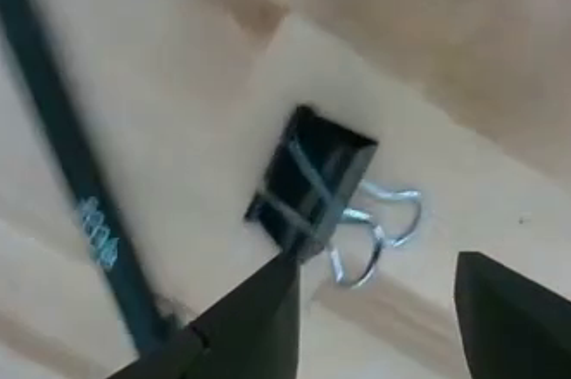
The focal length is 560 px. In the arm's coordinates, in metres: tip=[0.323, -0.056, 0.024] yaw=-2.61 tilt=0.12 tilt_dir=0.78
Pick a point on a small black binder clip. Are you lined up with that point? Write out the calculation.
Small black binder clip: at (311, 188)
Where the gripper would land: (394, 214)
Error right in the image ~ -0.019 m
Error up in the image ~ 0.010 m
Image right, in the arm's axes = (cos(yaw), sin(yaw)) = (cos(-2.61), sin(-2.61)) = (-0.862, -0.507)
Image up, in the arm's axes = (-sin(yaw), cos(yaw)) = (0.507, -0.862)
Move = error right * image right + error up * image up = -0.019 * (-0.862, -0.507) + 0.010 * (0.507, -0.862) = (0.021, 0.001) m
Target = tip + move = (0.323, -0.056) + (0.021, 0.001) = (0.344, -0.055) m
Length of the move = sqrt(0.021**2 + 0.001**2) = 0.021 m
Lined up (within 0.02 m)? 0.021 >= 0.02, so no
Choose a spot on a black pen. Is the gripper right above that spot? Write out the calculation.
Black pen: at (76, 162)
Where the gripper would land: (394, 214)
Error right in the image ~ -0.076 m
Error up in the image ~ 0.012 m
Image right, in the arm's axes = (cos(yaw), sin(yaw)) = (cos(-2.61), sin(-2.61)) = (-0.862, -0.507)
Image up, in the arm's axes = (-sin(yaw), cos(yaw)) = (0.507, -0.862)
Move = error right * image right + error up * image up = -0.076 * (-0.862, -0.507) + 0.012 * (0.507, -0.862) = (0.072, 0.028) m
Target = tip + move = (0.323, -0.056) + (0.072, 0.028) = (0.395, -0.028) m
Length of the move = sqrt(0.072**2 + 0.028**2) = 0.077 m
Lined up (within 0.02 m)? 0.077 >= 0.02, so no
